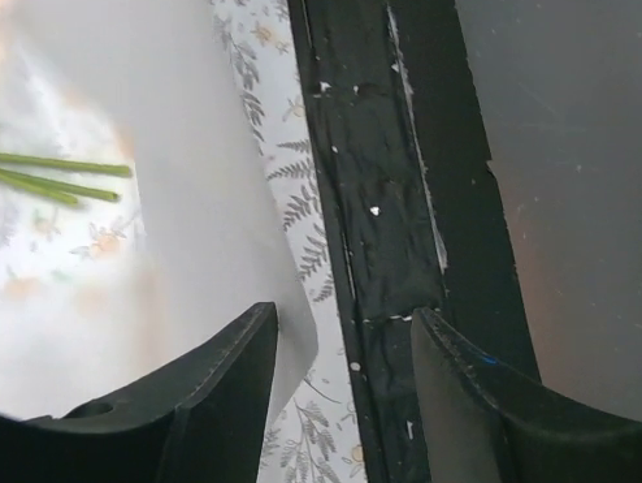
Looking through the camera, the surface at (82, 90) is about 351 millimeters away.
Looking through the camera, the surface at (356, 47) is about 383 millimeters away.
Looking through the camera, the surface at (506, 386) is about 85 millimeters away.
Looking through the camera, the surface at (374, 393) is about 331 millimeters away.
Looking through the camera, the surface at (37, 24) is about 357 millimeters away.
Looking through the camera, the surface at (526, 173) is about 377 millimeters away.
